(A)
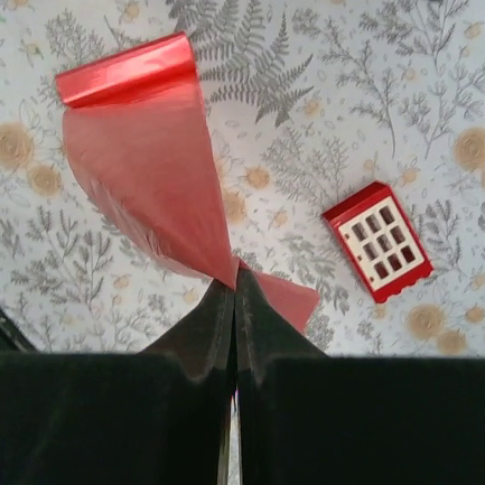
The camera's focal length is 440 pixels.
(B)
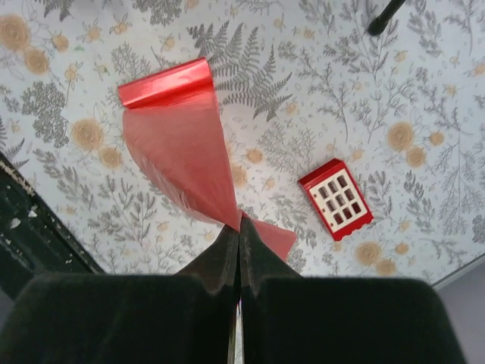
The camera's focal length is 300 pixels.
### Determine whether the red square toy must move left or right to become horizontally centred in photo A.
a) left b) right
a

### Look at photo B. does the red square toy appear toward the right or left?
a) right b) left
a

